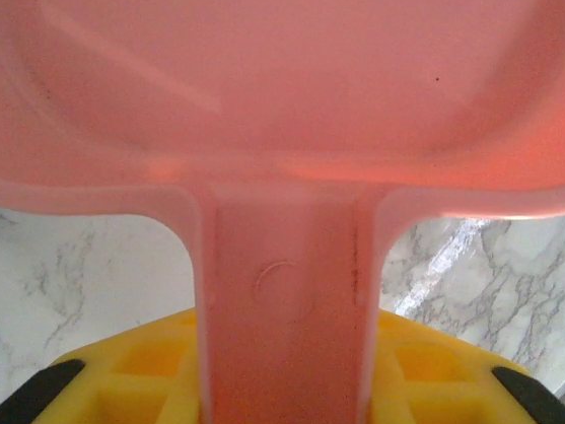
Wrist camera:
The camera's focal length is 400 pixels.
Are the camera and the spot at pixel [283, 148] separated by more than 0.04 m?
Yes

Relative to the handle at [282, 323], how far back does the spot at pixel [132, 271] sit (m)? Number only.
0.173

If I'm looking through this camera, how far away is the spot at pixel [309, 355] (m)? Number only.
0.058

How distant is the handle at [282, 323] from the spot at pixel [132, 271] (m)? Number only.
0.194

Depth ordering question: the spot at pixel [522, 340] in front of the spot at pixel [294, 95] relative to the camera?
No

